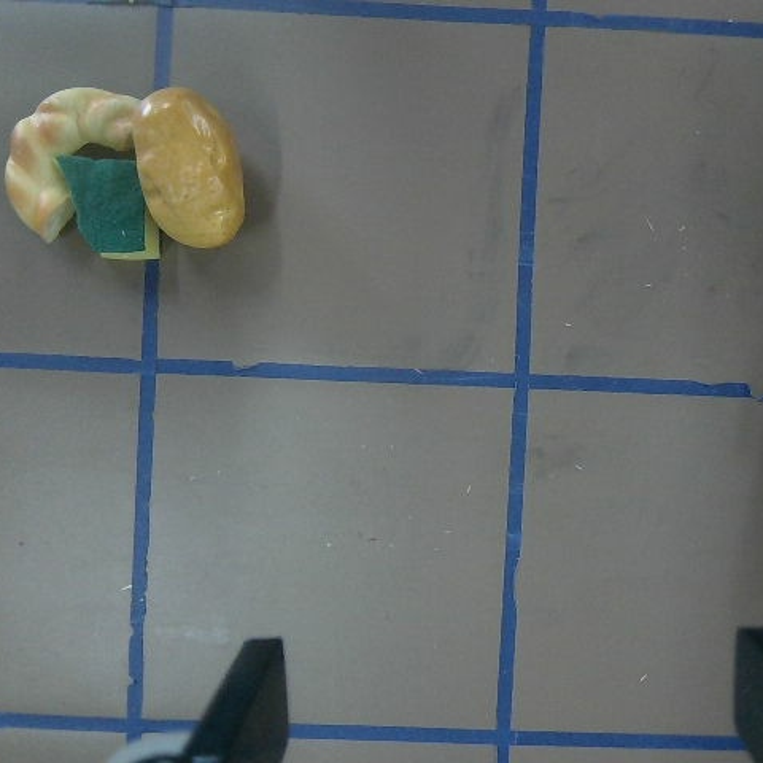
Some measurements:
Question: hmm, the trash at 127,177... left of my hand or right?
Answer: Should be left.

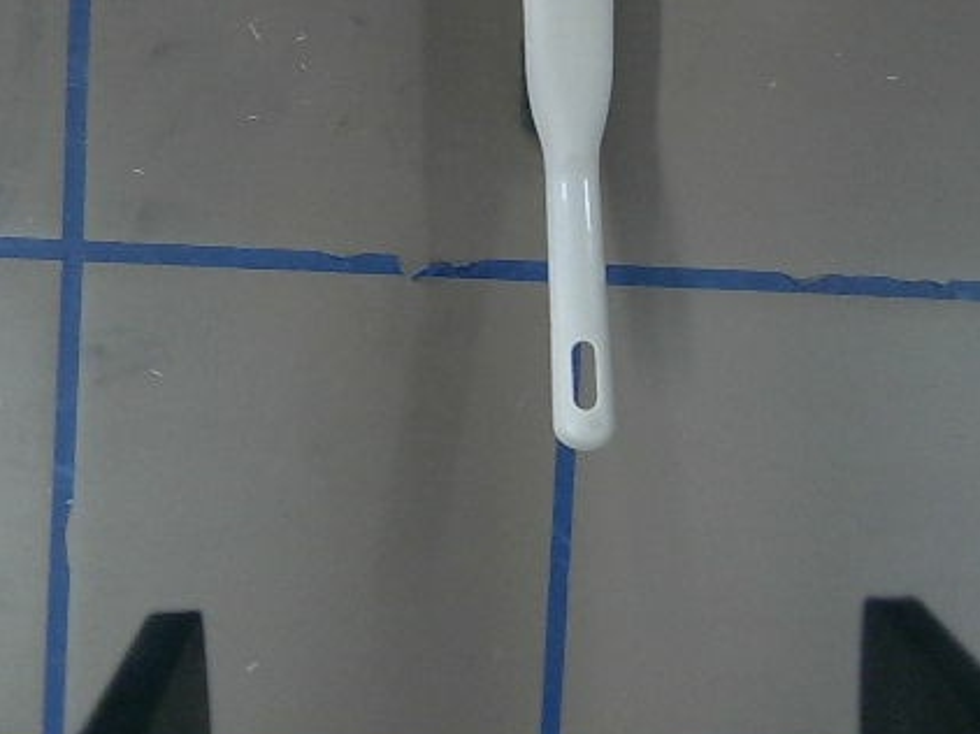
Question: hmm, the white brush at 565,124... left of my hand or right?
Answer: Should be right.

